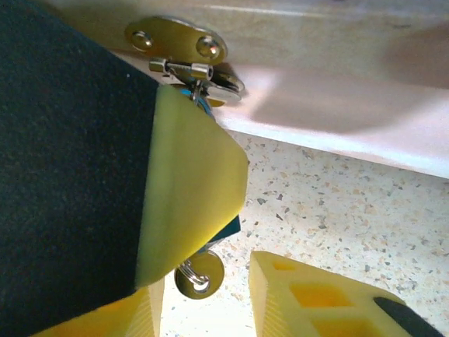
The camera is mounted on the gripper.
in my own camera frame should I move up or down so I'm pointing straight at the hasp at (178, 40)

Move up in the image.

From the jaws, how far left or right is the hasp at (178, 40) in inches?

About 0.3 inches left.

